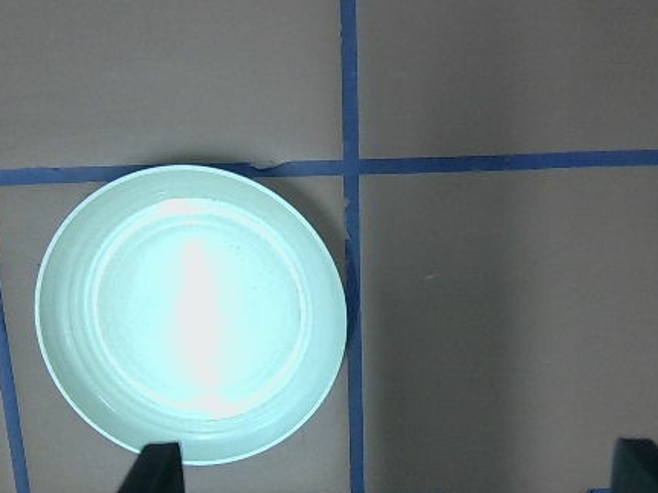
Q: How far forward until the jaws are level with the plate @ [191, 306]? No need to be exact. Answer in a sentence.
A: The approach-axis offset between the TCP and the plate @ [191, 306] is 31 cm.
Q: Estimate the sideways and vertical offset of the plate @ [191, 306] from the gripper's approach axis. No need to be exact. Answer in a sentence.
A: Move the gripper 12 cm to the left and 4 cm down.
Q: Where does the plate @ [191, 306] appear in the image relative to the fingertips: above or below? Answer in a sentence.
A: In the image, the plate @ [191, 306] is above the fingertips.
